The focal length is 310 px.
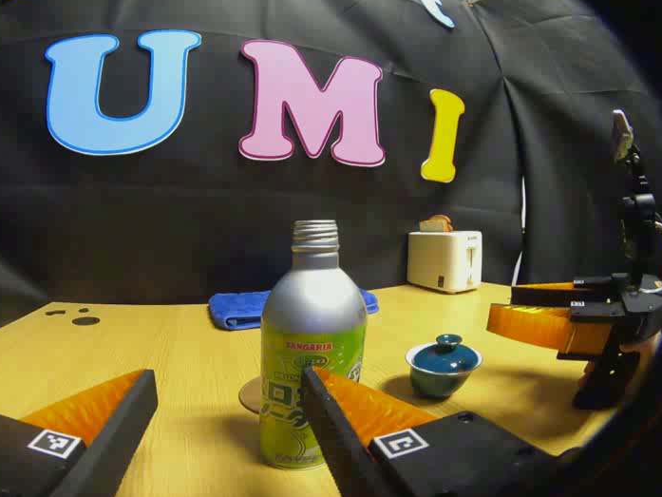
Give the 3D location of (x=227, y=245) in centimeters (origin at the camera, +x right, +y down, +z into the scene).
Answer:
(-20.7, -0.6, 58.4)

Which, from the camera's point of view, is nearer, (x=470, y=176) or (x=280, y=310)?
(x=280, y=310)

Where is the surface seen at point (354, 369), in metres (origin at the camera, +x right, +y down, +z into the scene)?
(0.020, 0.085, 0.180)

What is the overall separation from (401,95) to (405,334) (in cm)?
67.6

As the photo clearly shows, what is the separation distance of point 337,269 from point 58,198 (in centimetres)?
56.2

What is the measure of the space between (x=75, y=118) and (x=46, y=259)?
1.108 feet

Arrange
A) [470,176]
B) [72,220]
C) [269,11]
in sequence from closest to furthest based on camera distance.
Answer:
1. [72,220]
2. [269,11]
3. [470,176]

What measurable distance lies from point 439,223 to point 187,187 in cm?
66.1

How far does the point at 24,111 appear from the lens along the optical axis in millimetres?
301

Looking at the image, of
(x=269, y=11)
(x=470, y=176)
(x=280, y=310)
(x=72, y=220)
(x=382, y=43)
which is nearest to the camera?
(x=280, y=310)

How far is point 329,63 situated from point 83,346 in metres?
0.816

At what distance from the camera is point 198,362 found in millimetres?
332

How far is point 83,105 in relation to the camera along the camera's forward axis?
1.201ft

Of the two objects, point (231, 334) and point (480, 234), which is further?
point (480, 234)

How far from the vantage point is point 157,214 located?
502 mm

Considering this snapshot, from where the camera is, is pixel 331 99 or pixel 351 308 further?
pixel 331 99

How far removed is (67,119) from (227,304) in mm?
515

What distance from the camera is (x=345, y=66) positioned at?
2.052ft

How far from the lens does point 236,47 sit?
0.494m

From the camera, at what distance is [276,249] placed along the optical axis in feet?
2.090

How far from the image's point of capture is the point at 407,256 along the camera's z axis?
0.852 metres

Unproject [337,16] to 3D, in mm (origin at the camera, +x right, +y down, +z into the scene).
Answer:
(90, -692, 602)

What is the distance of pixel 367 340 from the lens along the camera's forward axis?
45.3 cm
